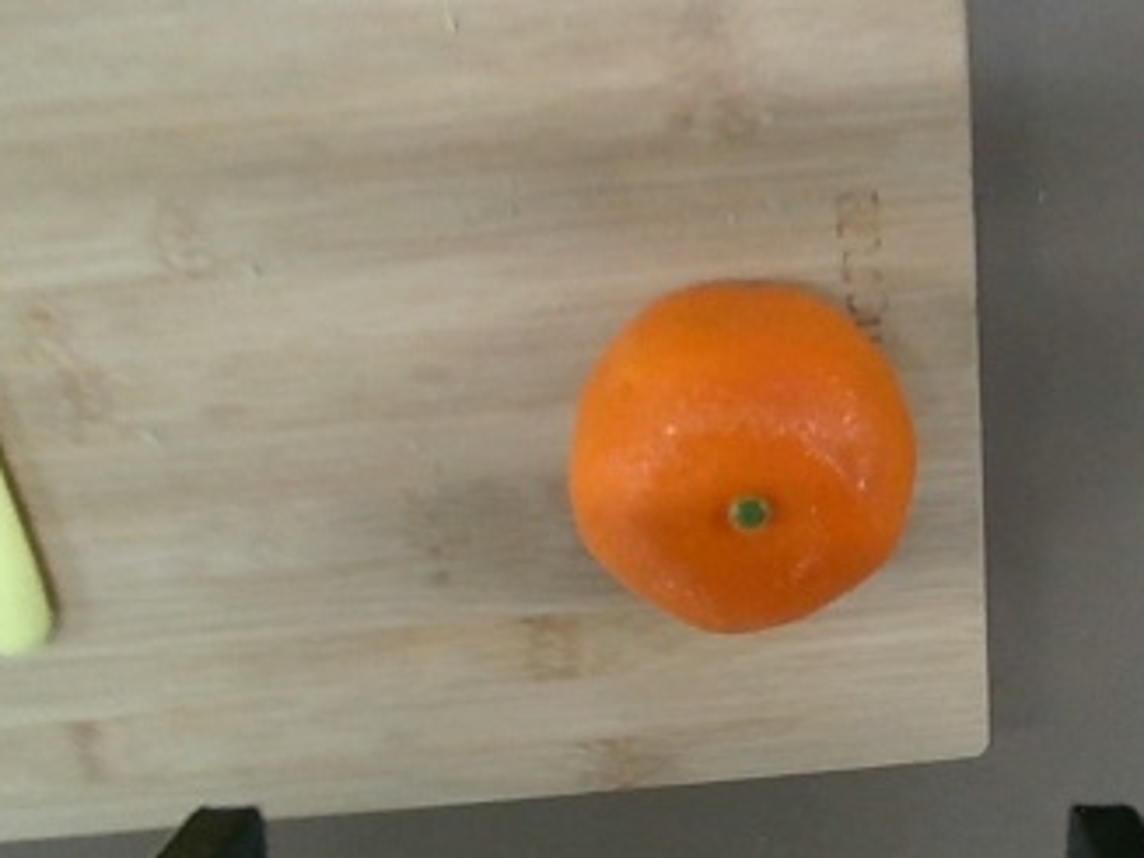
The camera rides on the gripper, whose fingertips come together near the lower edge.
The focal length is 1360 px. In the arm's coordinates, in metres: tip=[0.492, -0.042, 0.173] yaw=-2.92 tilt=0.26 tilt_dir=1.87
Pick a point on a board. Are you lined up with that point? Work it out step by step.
Board: at (323, 96)
Spot straight below the gripper: (690, 455)
Gap right in the picture ≈ -0.079 m
Gap up in the picture ≈ 0.064 m
Picture right, in the arm's axes = (cos(yaw), sin(yaw)) = (cos(-2.92), sin(-2.92)) = (-0.976, -0.220)
Picture up, in the arm's axes = (-sin(yaw), cos(yaw)) = (0.220, -0.976)
Move = gap right × picture right + gap up × picture up = -0.079 × (-0.976, -0.220) + 0.064 × (0.220, -0.976) = (0.091, -0.045) m
Goal = tip + move = (0.492, -0.042) + (0.091, -0.045) = (0.583, -0.087) m
Distance to move = √(0.091² + (-0.045)²) = 0.102 m
Lined up (within 0.02 m)? 0.102 ≥ 0.02, so no
